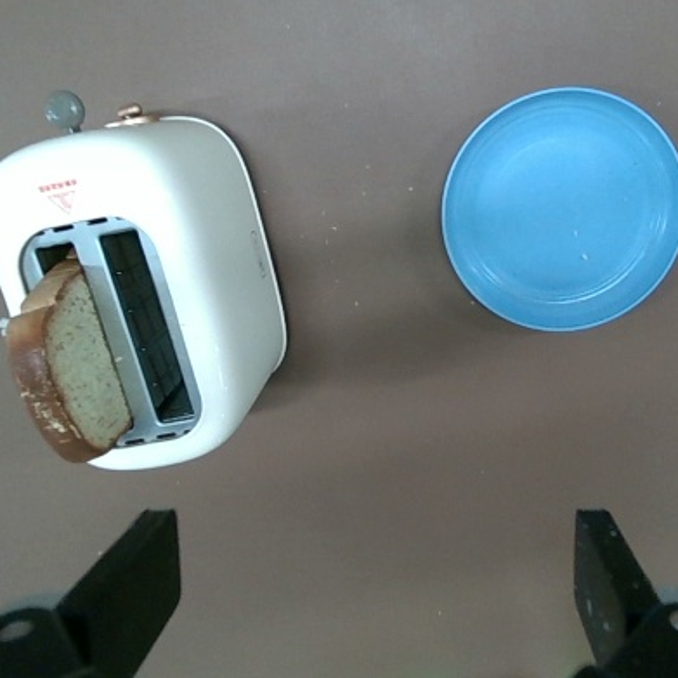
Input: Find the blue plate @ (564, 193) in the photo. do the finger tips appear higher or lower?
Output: In the photo, the finger tips appear lower than the blue plate @ (564, 193).
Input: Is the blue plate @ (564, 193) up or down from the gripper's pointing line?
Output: It's up in the gripper's frame.
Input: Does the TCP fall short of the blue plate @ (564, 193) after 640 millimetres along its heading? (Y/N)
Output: N
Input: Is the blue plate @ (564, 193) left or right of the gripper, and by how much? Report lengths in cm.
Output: I'd say 12.6 centimetres to the right.
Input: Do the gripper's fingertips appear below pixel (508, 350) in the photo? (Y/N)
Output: Y.
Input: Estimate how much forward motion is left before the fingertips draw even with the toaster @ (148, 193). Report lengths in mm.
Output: 244 millimetres.
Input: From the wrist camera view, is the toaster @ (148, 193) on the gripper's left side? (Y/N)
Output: Y
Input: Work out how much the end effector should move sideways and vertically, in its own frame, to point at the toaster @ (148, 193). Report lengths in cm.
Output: It's 15.4 centimetres to the left and 8.6 centimetres up in the gripper's frame.
